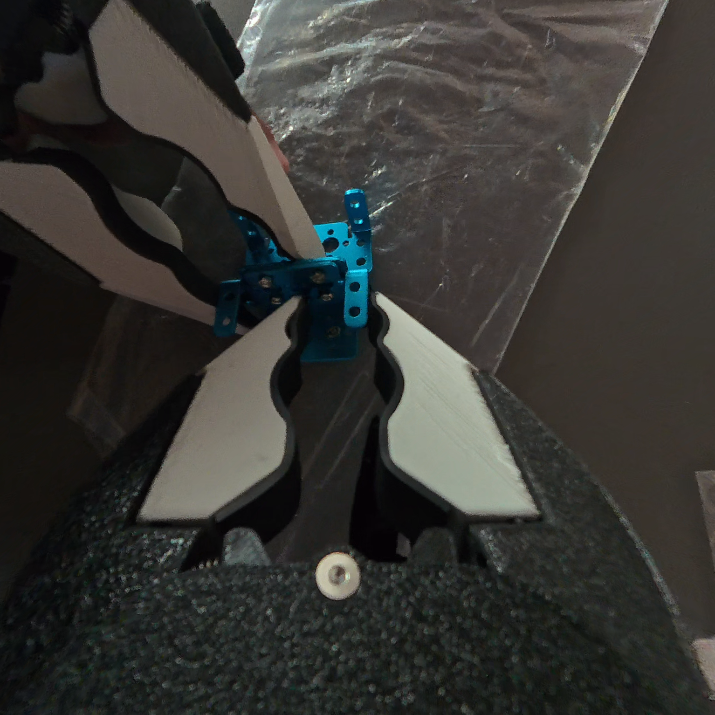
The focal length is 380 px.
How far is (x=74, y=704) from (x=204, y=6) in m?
0.163

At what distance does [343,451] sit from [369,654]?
12.2cm

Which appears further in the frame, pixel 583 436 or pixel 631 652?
pixel 583 436

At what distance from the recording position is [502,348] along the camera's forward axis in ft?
0.537

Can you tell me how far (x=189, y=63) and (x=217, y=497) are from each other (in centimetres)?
11.3

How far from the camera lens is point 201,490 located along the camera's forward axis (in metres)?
0.067

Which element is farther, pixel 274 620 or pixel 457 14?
pixel 457 14

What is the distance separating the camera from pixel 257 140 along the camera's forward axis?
11.3 centimetres

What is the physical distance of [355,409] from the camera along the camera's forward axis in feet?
0.553

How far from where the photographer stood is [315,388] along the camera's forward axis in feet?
0.559

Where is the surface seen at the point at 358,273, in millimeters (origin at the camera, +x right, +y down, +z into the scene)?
(0, -31, 136)

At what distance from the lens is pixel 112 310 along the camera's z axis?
0.181m

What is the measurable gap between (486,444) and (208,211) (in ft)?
0.545

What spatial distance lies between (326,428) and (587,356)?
4.51 inches

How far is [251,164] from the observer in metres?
0.116

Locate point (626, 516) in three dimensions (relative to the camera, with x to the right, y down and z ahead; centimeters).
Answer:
(10.6, 6.2, 15.8)

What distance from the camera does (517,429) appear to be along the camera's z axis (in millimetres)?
81

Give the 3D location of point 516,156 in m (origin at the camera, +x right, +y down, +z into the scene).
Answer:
(0.070, -0.090, 0.165)

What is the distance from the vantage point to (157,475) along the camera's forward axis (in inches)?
2.73

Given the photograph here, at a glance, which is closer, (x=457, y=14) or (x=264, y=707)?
(x=264, y=707)

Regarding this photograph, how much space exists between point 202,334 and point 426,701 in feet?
0.534
